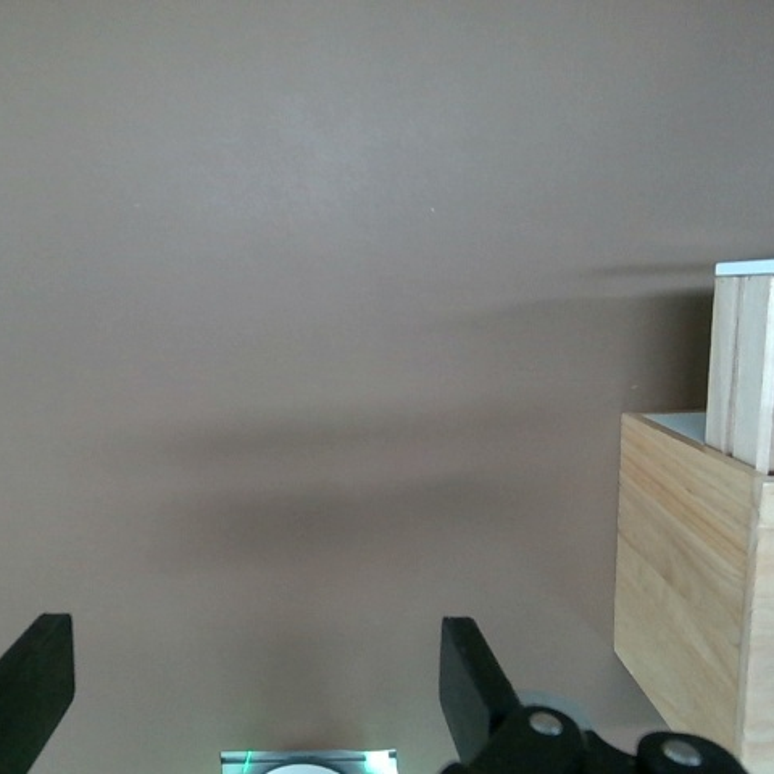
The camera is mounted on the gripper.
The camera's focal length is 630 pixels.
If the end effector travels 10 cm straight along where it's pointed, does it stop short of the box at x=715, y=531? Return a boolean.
true

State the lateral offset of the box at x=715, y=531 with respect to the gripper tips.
12 in right to line up with the box at x=715, y=531.

